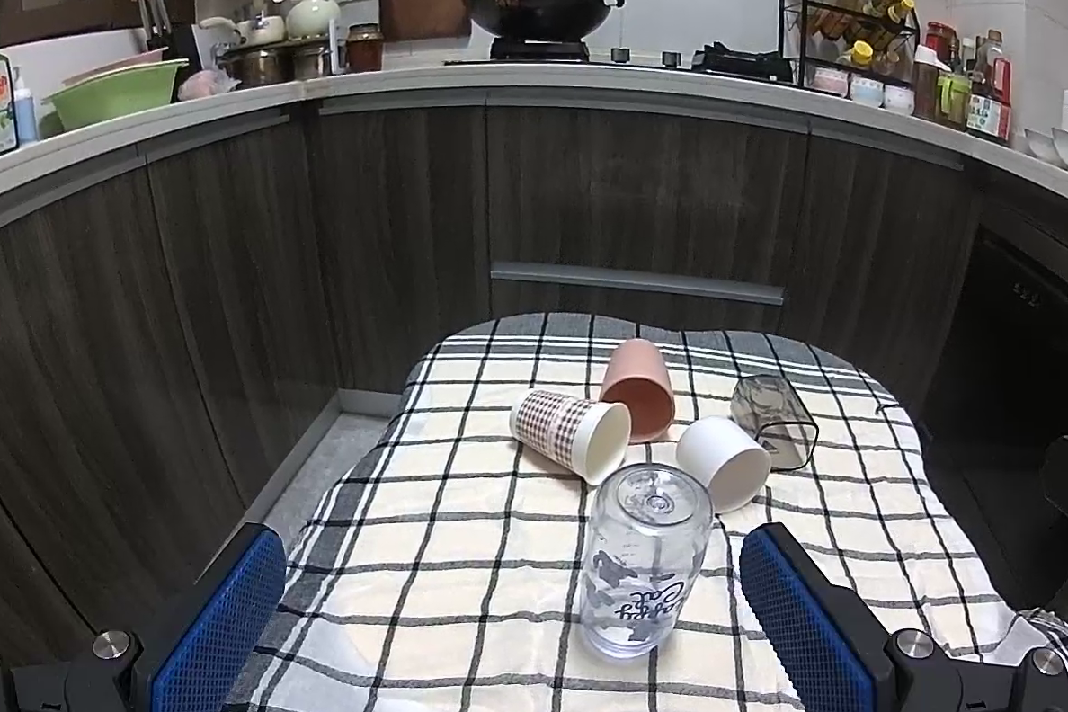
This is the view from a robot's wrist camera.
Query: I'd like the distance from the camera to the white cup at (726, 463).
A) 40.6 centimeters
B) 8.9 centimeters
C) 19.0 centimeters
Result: A
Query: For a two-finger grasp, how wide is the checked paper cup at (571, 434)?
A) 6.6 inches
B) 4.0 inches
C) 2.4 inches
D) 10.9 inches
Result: C
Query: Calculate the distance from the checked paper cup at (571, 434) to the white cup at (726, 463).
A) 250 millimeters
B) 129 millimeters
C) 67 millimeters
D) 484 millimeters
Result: B
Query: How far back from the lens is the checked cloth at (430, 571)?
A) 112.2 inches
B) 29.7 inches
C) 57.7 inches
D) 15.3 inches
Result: D
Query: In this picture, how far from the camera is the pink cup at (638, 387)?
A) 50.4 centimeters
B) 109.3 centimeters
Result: A
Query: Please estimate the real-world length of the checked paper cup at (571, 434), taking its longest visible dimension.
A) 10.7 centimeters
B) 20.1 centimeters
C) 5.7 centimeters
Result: A
